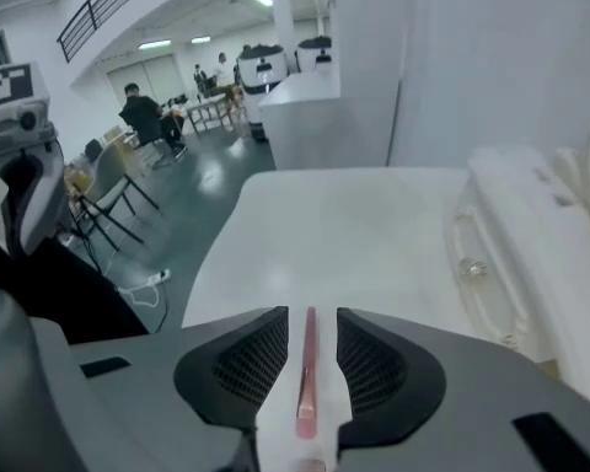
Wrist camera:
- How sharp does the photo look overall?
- It looks somewhat soft and blurry, with little fine detail.
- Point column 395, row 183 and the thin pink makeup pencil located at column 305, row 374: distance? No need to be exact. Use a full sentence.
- Between point column 395, row 183 and the thin pink makeup pencil located at column 305, row 374, the distance is 11 in.
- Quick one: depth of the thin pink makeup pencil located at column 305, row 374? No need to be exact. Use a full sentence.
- The thin pink makeup pencil located at column 305, row 374 has a depth from the camera of 5 in.
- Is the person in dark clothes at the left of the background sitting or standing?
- Sitting
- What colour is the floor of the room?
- Dark grey-green
